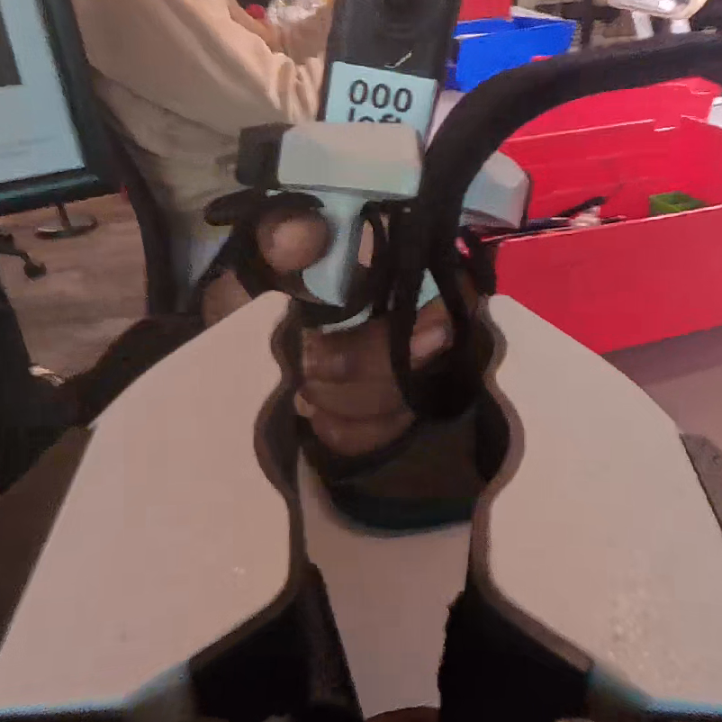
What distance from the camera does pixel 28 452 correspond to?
0.37 meters

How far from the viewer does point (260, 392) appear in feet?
0.33

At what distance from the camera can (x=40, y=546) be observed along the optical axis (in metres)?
0.08

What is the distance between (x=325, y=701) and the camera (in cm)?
27.4

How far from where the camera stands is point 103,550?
7.8 cm

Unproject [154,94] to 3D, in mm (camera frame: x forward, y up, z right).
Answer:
(1021, 374, -288)

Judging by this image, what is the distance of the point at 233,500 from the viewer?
84 millimetres

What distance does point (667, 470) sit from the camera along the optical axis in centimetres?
8.7

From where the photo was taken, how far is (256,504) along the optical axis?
0.08 metres

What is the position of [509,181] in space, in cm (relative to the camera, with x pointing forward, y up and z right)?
(16.7, 4.2, 3.5)

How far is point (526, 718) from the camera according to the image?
0.07m
